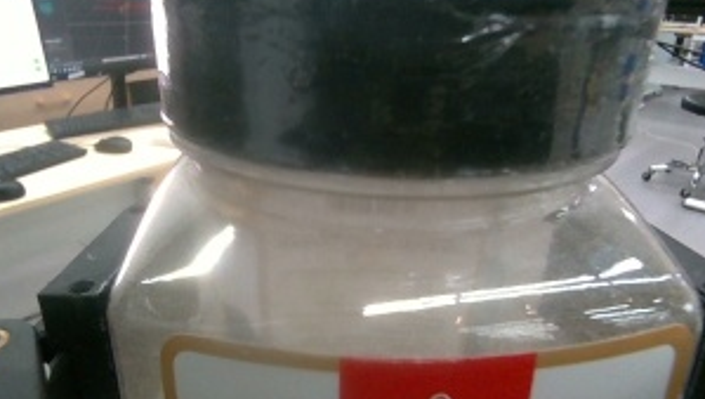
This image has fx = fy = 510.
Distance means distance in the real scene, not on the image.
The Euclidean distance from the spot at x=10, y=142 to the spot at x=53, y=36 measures 309 mm.
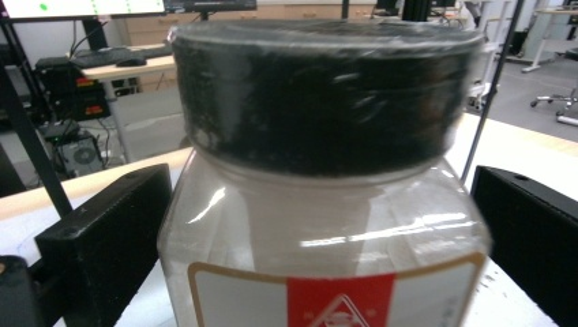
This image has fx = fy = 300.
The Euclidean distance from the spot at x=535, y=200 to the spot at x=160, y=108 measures 1754 mm.
